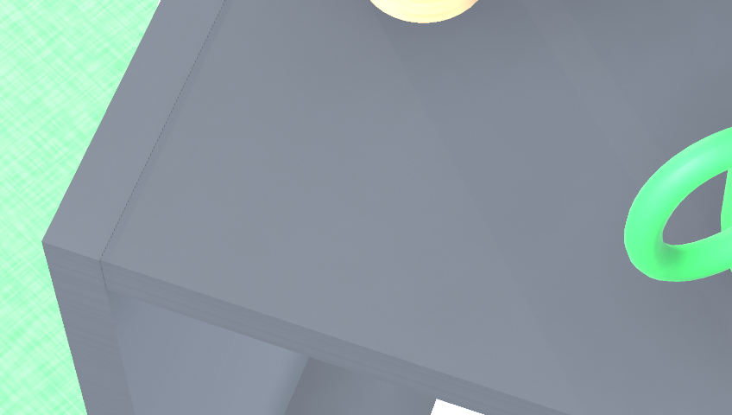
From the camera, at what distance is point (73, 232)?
81.4 centimetres

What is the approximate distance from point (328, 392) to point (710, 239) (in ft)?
1.17

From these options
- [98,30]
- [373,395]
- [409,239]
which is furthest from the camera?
[98,30]

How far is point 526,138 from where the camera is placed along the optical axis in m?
0.82

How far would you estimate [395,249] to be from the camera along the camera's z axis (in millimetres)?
808

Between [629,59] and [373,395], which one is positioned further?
[373,395]

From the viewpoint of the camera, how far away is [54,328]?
3.767 ft

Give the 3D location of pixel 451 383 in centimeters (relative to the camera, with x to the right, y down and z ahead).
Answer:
(2.4, 4.8, 79.3)

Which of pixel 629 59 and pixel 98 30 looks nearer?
pixel 629 59

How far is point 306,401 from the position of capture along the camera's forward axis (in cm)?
110.9

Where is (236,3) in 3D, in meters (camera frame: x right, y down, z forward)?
(-0.038, -0.060, 0.850)

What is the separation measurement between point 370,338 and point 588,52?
0.11 m

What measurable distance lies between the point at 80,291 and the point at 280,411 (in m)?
0.28

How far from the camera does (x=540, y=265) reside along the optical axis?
31.67 inches

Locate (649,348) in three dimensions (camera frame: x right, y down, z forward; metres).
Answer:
(0.078, 0.039, 0.791)

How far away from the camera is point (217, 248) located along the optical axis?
2.658ft

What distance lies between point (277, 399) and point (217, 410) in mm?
90

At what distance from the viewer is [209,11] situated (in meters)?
0.85

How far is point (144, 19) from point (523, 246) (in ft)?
1.46

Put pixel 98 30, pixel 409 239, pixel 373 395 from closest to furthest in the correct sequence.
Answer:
1. pixel 409 239
2. pixel 373 395
3. pixel 98 30

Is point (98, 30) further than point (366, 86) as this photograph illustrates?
Yes

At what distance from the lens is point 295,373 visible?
1104mm
